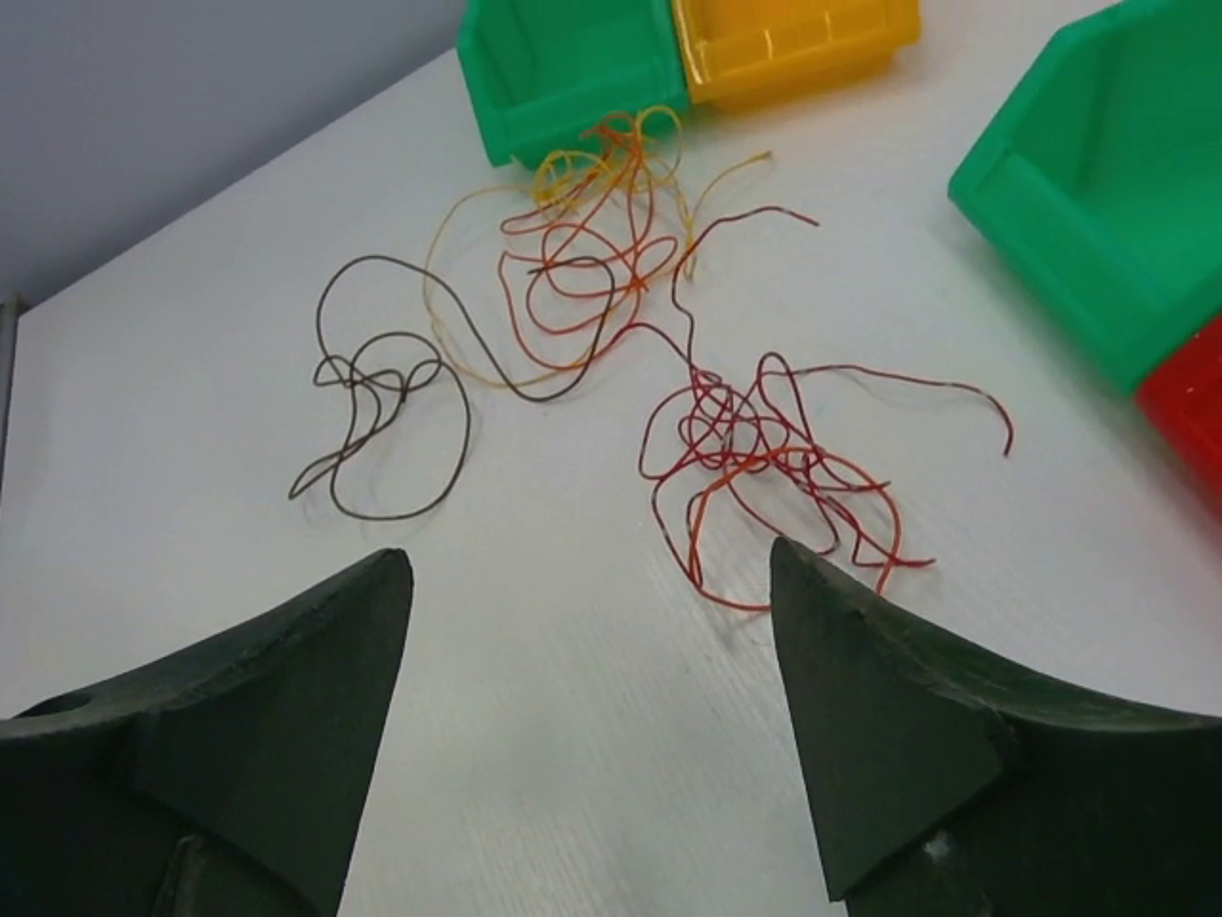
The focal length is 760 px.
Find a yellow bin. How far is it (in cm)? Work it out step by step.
Pixel: (749, 52)
Edge pixels: (682, 53), (892, 53)
Size in pixels = 892 - 682 = 210 px
Actual size ~ 10.8 cm
Distance = focal length * actual size / size in pixels = 760 * 10.8 / 210 = 39.1 cm
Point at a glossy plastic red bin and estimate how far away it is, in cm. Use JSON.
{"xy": [1180, 392], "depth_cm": 22.6}
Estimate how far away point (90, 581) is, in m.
0.394
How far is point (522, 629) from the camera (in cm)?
29.8
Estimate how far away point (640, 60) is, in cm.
49.5
